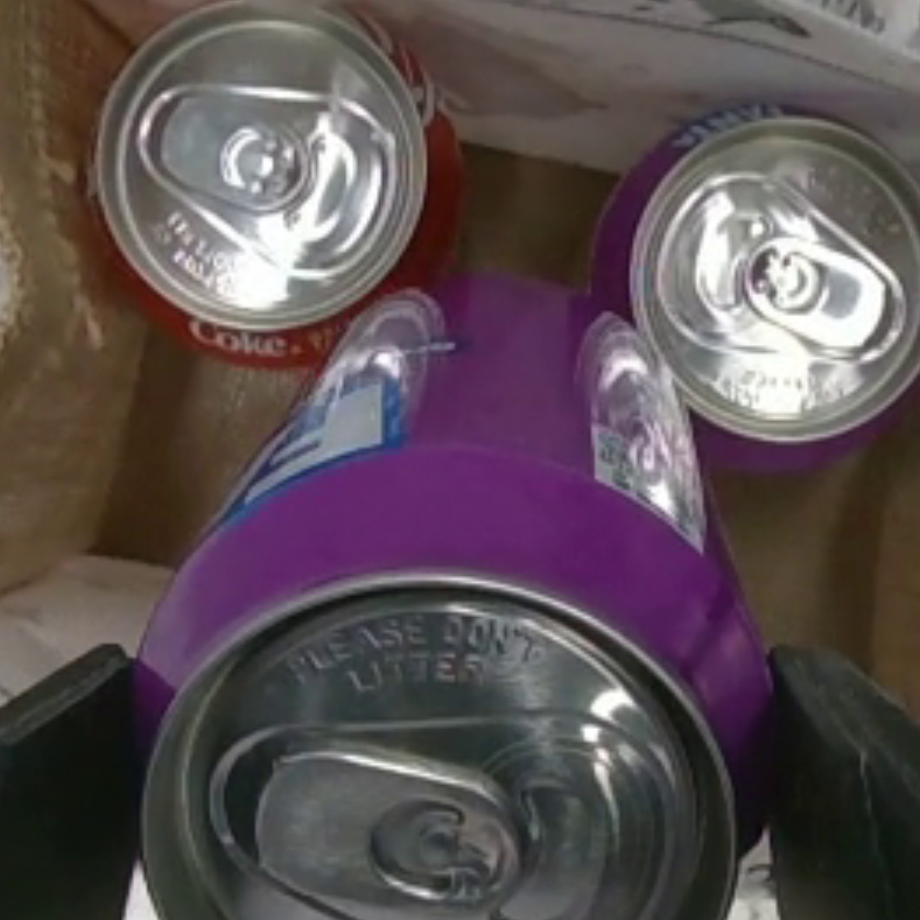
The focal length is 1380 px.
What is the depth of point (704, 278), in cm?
23.0
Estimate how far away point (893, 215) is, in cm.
23.1
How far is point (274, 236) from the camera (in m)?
0.225
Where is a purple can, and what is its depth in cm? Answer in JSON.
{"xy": [795, 281], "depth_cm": 23.0}
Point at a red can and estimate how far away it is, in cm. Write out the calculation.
Position in the image: (267, 169)
Edges: (97, 156), (425, 190)
Size in the image = sqrt((425 - 97)^2 + (190 - 156)^2) = 330 px
Physical size: about 5.3 cm
Distance = focal length * physical size / size in the image = 1380 * 5.3 / 330 = 22.2 cm
